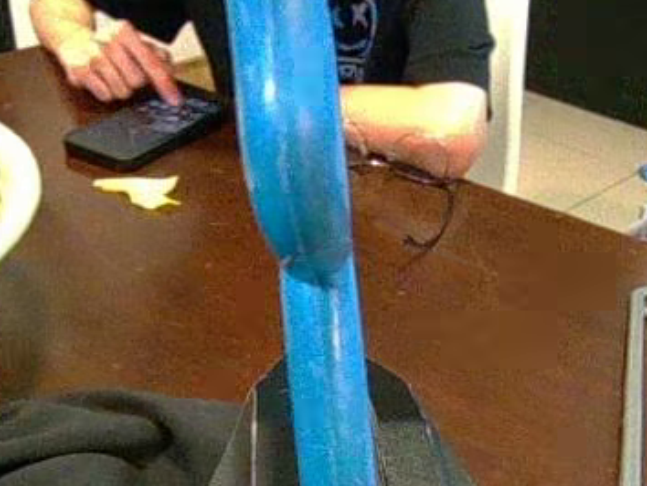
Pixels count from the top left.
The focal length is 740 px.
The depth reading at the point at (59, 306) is 16 inches.
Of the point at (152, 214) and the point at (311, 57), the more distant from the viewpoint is the point at (152, 214).
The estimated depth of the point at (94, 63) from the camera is 27 inches.
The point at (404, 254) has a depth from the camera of 20 inches.
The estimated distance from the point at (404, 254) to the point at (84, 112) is 14 inches.
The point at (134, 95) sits 28 inches from the camera.
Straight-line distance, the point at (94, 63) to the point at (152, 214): 10 inches.
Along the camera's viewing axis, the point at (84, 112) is 27 inches out.
